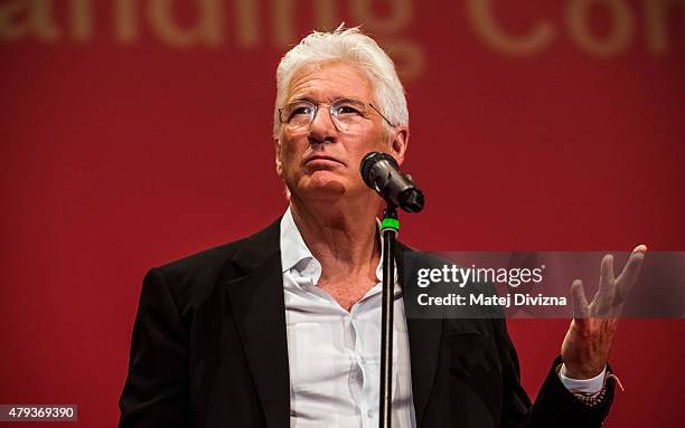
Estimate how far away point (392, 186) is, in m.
4.903
